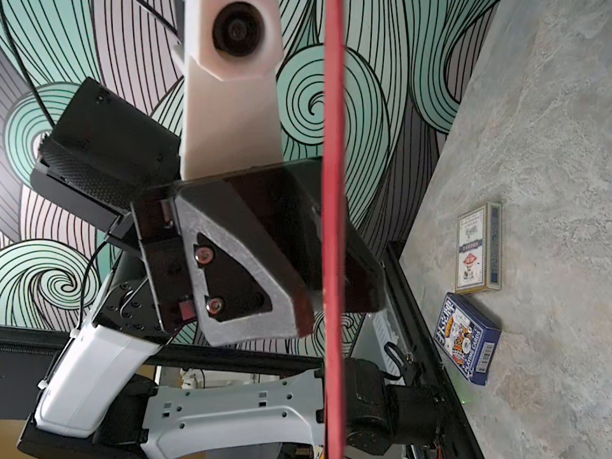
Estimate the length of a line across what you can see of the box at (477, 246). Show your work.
Real size ~ 8.7 cm
Edge pixels: (477, 207), (477, 291)
Apparent size = 291 - 207 = 84 px
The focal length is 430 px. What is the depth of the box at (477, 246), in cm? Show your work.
Depth = focal length * real size / apparent size = 430 * 8.7 / 84 = 44.5 cm
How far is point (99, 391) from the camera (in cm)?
37.1
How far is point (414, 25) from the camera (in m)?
0.586
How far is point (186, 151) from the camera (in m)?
0.196
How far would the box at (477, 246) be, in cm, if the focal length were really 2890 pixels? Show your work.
Depth = focal length * real size / apparent size = 2890 * 8.7 / 84 = 299.3 cm
